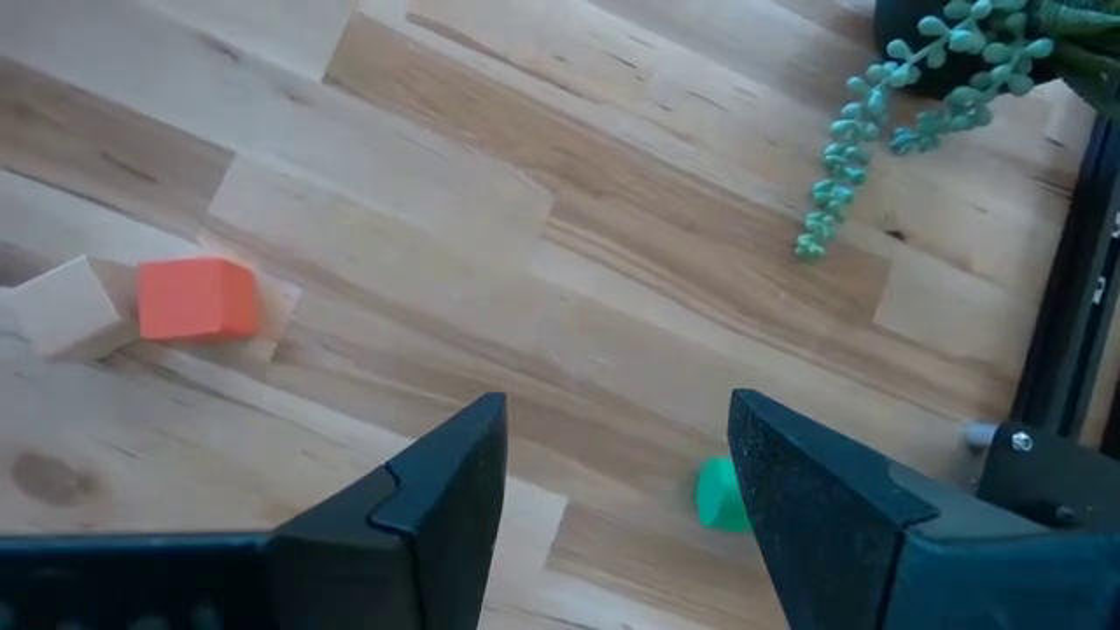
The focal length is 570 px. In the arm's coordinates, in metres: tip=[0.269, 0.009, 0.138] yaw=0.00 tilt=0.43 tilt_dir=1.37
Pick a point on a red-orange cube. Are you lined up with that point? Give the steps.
Red-orange cube: pixel (196, 291)
Where the gripper would land: (564, 376)
Error right in the picture ≈ -0.143 m
Error up in the picture ≈ 0.034 m
Picture right, in the arm's axes = (cos(yaw), sin(yaw)) = (cos(0.00), sin(0.00)) = (1.000, 0.000)
Picture up, in the arm's axes = (-sin(yaw), cos(yaw)) = (0.000, 1.000)
Move = error right × picture right + error up × picture up = -0.143 × (1.000, 0.000) + 0.034 × (0.000, 1.000) = (-0.143, 0.034) m
New position = tip + move = (0.269, 0.009) + (-0.143, 0.034) = (0.126, 0.043) m
Length of the move = √((-0.143)² + 0.034²) = 0.147 m
Lined up (within 0.02 m)? 0.147 ≥ 0.02, so no
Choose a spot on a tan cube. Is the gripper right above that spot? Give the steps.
Tan cube: pixel (72, 307)
Where the gripper would land: (564, 376)
Error right in the picture ≈ -0.187 m
Error up in the picture ≈ 0.027 m
Picture right, in the arm's axes = (cos(yaw), sin(yaw)) = (cos(0.00), sin(0.00)) = (1.000, 0.000)
Picture up, in the arm's axes = (-sin(yaw), cos(yaw)) = (0.000, 1.000)
Move = error right × picture right + error up × picture up = -0.187 × (1.000, 0.000) + 0.027 × (0.000, 1.000) = (-0.187, 0.027) m
New position = tip + move = (0.269, 0.009) + (-0.187, 0.027) = (0.082, 0.036) m
Length of the move = √((-0.187)² + 0.027²) = 0.189 m
Lined up (within 0.02 m)? 0.189 ≥ 0.02, so no
